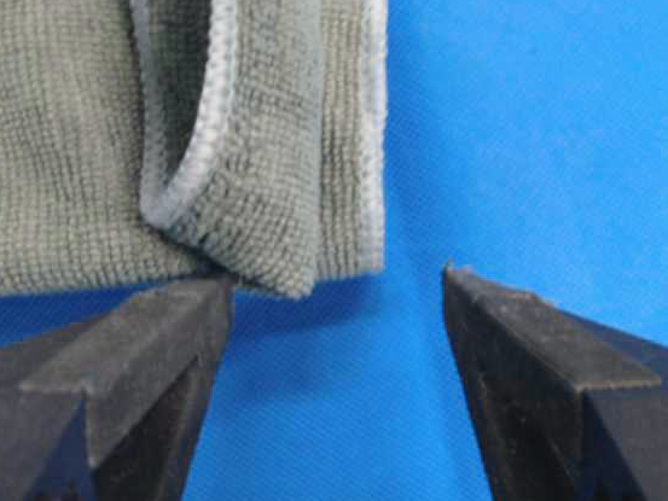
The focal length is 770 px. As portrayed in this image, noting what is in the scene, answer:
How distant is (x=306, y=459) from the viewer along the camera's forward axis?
0.179 meters

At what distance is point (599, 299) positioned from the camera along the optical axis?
18.7cm

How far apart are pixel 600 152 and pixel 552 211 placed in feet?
0.065

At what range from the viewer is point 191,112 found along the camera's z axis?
0.159 m

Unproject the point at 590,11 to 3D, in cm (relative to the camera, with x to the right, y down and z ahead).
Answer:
(6.5, -6.1, 19.8)

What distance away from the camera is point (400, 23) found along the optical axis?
19.5 cm

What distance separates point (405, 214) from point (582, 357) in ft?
0.308

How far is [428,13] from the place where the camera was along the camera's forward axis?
0.196m

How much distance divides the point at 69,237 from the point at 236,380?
54mm

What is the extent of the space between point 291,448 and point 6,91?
0.100m

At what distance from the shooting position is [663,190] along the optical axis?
0.192 meters

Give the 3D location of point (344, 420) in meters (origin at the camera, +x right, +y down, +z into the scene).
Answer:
(0.003, 0.040, 0.181)

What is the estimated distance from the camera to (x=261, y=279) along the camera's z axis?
158 mm

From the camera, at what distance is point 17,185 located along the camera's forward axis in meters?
0.153

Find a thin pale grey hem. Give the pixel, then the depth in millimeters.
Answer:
(372,108), 157 millimeters
